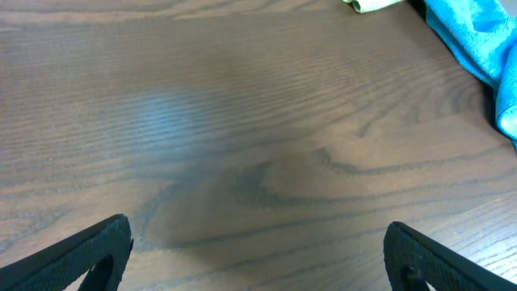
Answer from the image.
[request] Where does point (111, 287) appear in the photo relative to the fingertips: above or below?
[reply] below
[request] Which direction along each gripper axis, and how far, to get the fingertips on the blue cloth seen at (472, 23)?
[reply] 27.2 cm to the right; 7.4 cm up; 29.2 cm forward
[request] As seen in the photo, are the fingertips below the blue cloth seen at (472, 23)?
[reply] yes
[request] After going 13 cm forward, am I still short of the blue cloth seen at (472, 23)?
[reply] yes
